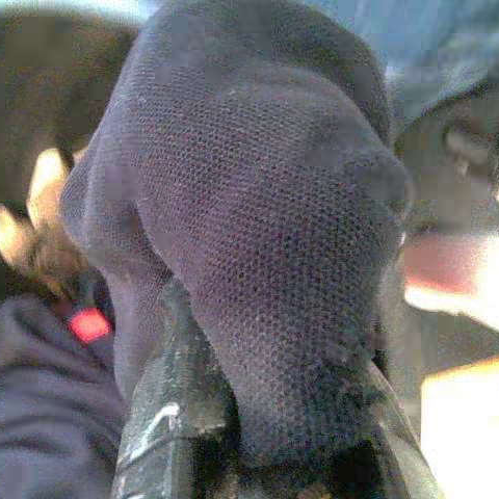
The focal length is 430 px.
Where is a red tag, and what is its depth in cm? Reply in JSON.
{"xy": [87, 324], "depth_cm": 24.4}
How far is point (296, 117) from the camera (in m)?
0.06
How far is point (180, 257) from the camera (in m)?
0.07
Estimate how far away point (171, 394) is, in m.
0.06
